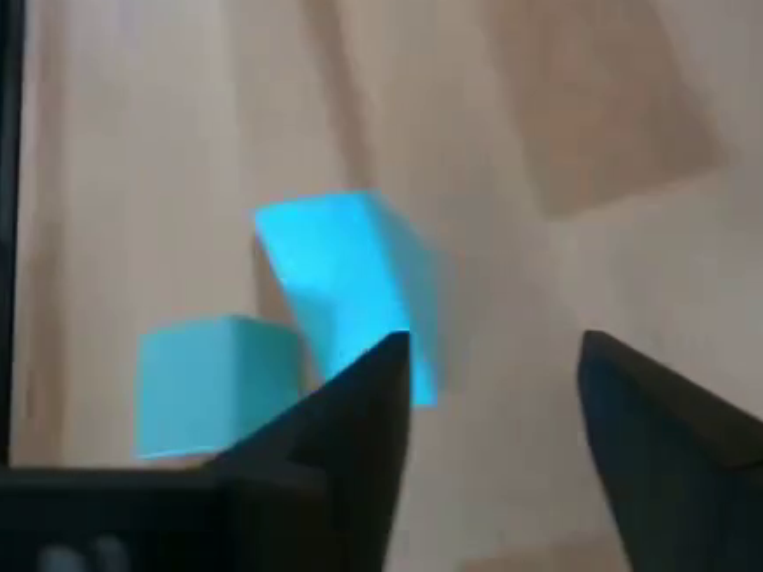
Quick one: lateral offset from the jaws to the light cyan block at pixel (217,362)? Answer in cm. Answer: Left 6.5 centimeters
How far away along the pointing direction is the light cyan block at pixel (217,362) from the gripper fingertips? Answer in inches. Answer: 0.9 inches
